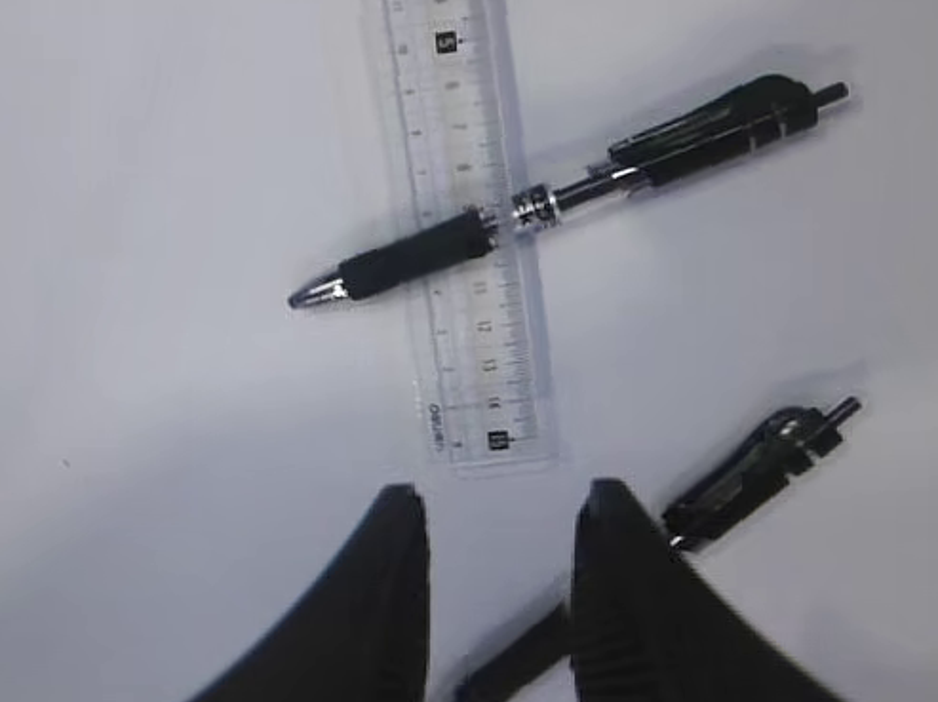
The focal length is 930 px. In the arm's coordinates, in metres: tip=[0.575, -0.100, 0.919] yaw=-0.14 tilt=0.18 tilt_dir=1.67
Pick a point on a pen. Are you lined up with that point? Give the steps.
Pen: at (796, 436)
Going straight down, the gripper lands at: (505, 292)
Gap right in the image ≈ 0.074 m
Gap up in the image ≈ -0.034 m
Image right, in the arm's axes = (cos(yaw), sin(yaw)) = (cos(-0.14), sin(-0.14)) = (0.990, -0.140)
Image up, in the arm's axes = (-sin(yaw), cos(yaw)) = (0.140, 0.990)
Move = gap right × image right + gap up × image up = 0.074 × (0.990, -0.140) + (-0.034) × (0.140, 0.990) = (0.068, -0.044) m
Goal = tip + move = (0.575, -0.100) + (0.068, -0.044) = (0.643, -0.144) m
Length of the move = √(0.068² + (-0.044)²) = 0.081 m
Lined up (within 0.02 m)? 0.081 ≥ 0.02, so no
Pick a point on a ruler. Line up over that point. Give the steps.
Ruler: at (446, 82)
Going straight down, the gripper lands at: (505, 292)
Gap right in the image ≈ -0.015 m
Gap up in the image ≈ 0.053 m
Image right, in the arm's axes = (cos(yaw), sin(yaw)) = (cos(-0.14), sin(-0.14)) = (0.990, -0.140)
Image up, in the arm's axes = (-sin(yaw), cos(yaw)) = (0.140, 0.990)
Move = gap right × image right + gap up × image up = -0.015 × (0.990, -0.140) + 0.053 × (0.140, 0.990) = (-0.007, 0.055) m
Goal = tip + move = (0.575, -0.100) + (-0.007, 0.055) = (0.568, -0.045) m
Length of the move = √((-0.007)² + 0.055²) = 0.055 m
Lined up before the move (within 0.02 m)? 0.055 ≥ 0.02, so no
